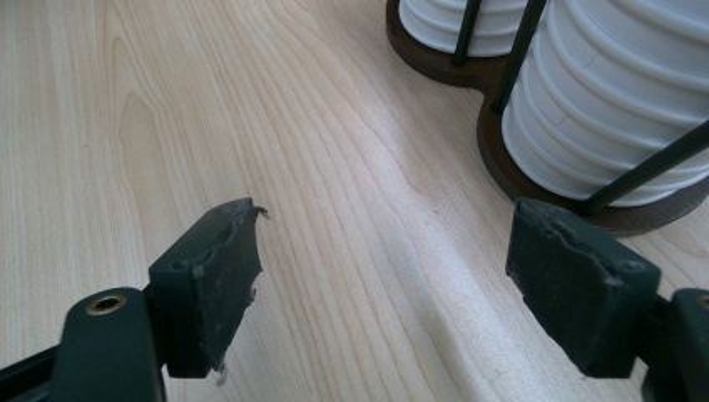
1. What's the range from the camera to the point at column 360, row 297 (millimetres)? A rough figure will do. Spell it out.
one hundred sixty-five millimetres
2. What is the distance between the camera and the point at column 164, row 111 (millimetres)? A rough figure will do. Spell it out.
two hundred twenty-two millimetres
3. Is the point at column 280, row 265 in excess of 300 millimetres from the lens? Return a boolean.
false
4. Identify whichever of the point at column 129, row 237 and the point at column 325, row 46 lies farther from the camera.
the point at column 325, row 46
